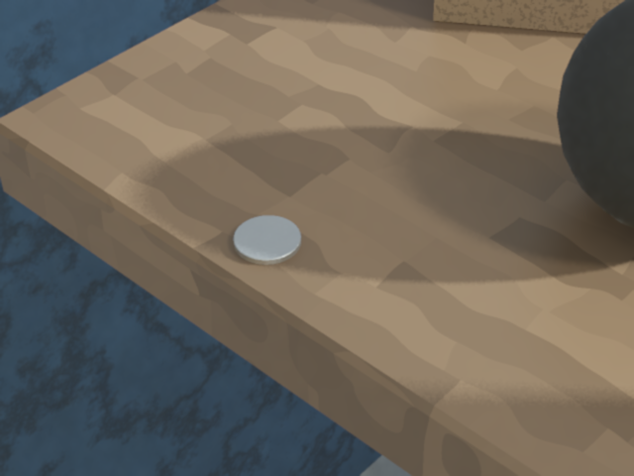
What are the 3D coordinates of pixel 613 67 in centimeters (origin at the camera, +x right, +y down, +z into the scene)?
(7.3, -4.2, 30.1)

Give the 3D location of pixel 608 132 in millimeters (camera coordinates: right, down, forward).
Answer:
(72, -26, 302)

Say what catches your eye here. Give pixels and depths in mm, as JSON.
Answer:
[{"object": "coin", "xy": [266, 240], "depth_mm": 334}]

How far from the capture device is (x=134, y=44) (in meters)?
0.798

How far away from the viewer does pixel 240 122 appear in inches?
14.89

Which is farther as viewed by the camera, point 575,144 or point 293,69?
point 293,69

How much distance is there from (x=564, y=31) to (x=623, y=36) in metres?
0.112

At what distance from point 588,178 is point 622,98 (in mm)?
25

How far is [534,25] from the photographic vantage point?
41.4 centimetres

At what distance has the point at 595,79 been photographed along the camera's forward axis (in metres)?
0.305

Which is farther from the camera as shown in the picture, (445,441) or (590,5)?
(590,5)

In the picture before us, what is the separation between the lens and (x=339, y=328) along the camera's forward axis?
0.311 meters

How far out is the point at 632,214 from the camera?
312 mm

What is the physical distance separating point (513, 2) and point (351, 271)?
5.22 inches

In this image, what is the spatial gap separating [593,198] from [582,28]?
0.108 meters

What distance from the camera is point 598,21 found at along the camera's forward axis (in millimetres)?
319

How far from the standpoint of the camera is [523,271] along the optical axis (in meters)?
0.326

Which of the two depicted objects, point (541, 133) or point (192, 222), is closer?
point (192, 222)
